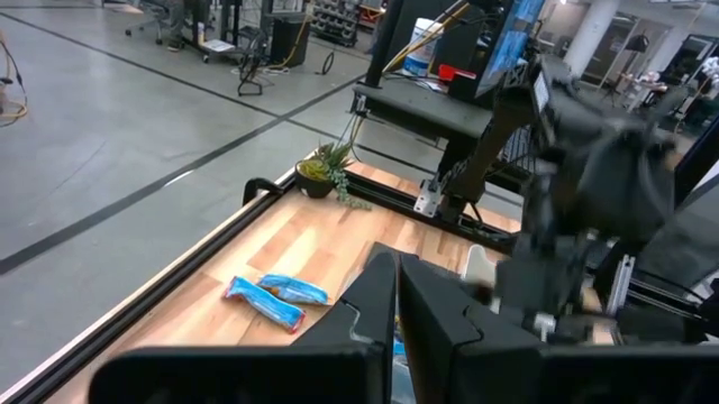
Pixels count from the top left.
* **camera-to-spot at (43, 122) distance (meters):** 1.98
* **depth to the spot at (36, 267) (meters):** 1.35
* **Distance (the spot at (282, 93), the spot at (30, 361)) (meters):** 2.33
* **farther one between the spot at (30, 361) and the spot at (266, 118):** spot at (266, 118)
